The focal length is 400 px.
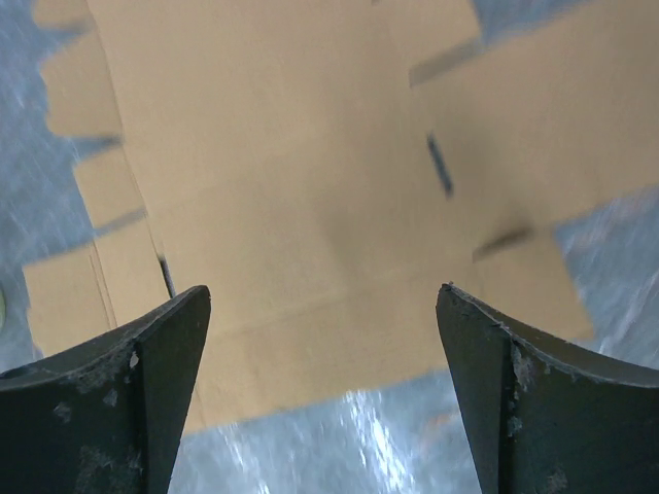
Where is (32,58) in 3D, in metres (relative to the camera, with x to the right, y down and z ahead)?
(-0.217, -0.139, 0.292)

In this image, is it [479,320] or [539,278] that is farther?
[539,278]

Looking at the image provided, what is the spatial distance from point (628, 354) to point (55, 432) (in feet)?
0.68

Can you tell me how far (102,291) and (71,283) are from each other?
30 mm

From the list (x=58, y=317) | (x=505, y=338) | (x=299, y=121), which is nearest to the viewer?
(x=505, y=338)

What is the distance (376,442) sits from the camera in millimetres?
210

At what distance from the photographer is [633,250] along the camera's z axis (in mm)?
171

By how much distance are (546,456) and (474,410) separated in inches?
1.46

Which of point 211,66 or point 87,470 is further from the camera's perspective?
point 211,66

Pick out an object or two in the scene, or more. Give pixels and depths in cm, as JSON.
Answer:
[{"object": "sheet", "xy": [309, 175], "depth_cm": 22.0}]

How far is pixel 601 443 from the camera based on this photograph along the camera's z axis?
2.46 inches

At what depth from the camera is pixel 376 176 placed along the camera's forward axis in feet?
0.68

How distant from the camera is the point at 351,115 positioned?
0.696 feet

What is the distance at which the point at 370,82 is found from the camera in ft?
0.68

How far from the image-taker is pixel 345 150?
0.21 metres

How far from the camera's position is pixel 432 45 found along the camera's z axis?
0.649ft

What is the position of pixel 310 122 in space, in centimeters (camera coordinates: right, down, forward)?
(-0.9, -6.8, 22.0)

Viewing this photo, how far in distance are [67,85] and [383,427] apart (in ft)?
1.00
